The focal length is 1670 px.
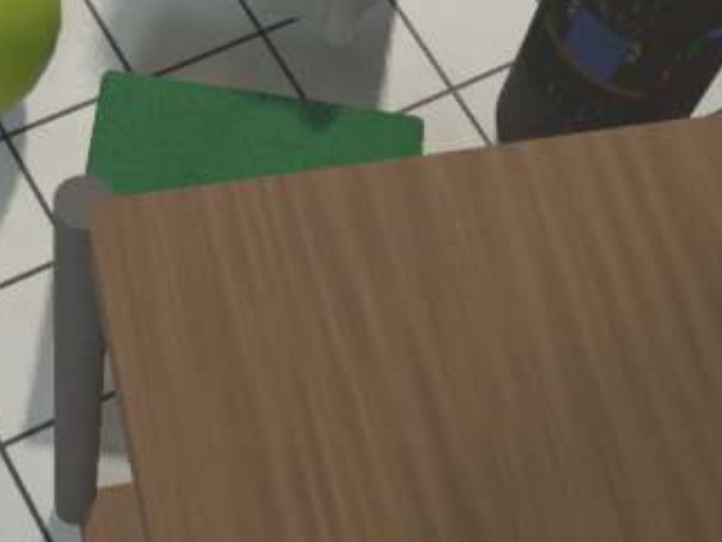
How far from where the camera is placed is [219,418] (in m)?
0.31

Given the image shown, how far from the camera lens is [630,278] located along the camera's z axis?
341 mm

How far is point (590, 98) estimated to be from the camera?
52.1cm

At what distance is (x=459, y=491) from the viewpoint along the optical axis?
1.030 feet

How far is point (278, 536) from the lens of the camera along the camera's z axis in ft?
1.00
